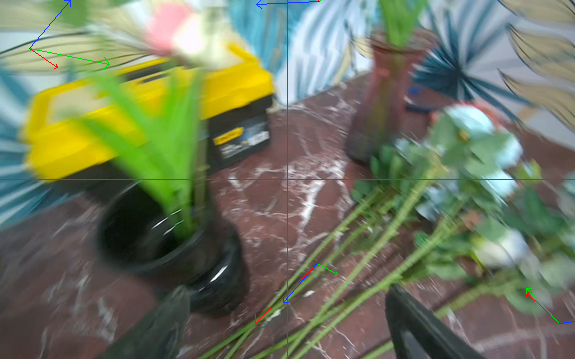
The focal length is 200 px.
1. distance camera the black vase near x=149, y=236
19.9 centimetres.
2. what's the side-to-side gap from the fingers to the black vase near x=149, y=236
Left by 13.6 centimetres.
